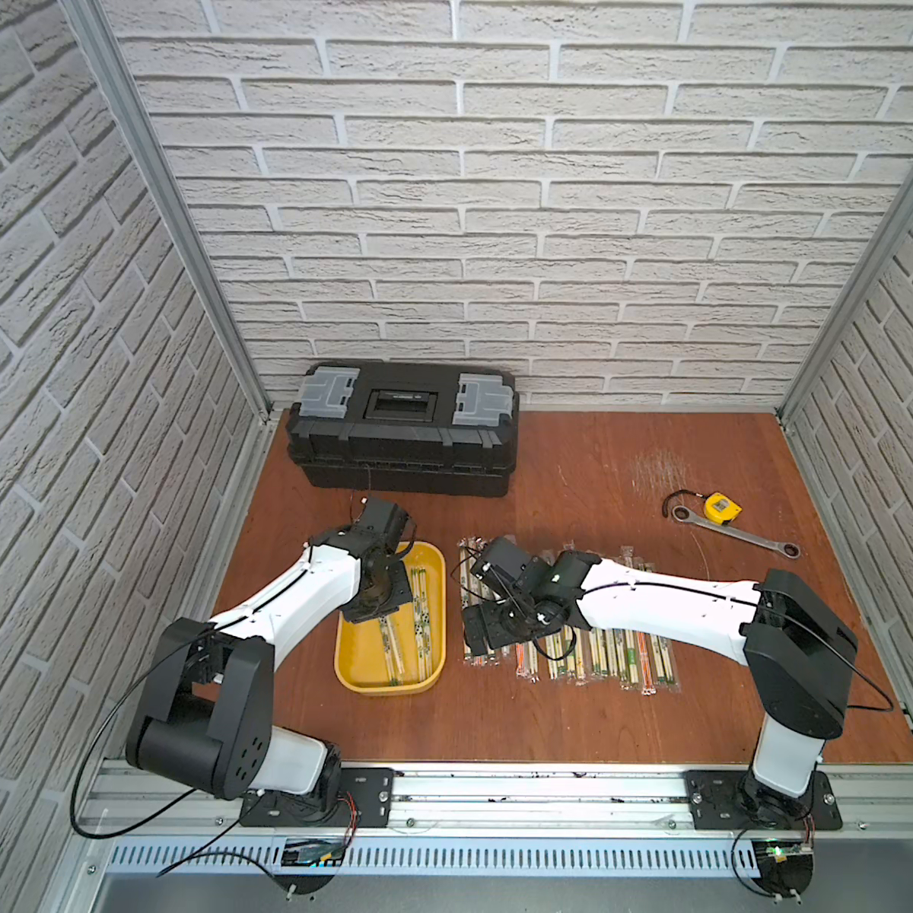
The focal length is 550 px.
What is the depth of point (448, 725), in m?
0.824
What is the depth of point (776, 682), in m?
0.461
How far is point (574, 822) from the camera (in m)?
0.752
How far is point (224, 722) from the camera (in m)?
0.429
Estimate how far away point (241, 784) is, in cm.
44.3
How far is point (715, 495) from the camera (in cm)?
106.6
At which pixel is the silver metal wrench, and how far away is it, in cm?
(685, 515), 105.3 cm
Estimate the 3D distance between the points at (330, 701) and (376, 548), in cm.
33.1
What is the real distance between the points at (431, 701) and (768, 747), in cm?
47.0
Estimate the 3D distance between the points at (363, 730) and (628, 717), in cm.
39.7
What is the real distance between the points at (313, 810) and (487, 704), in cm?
27.2
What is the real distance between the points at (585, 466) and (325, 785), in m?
0.722
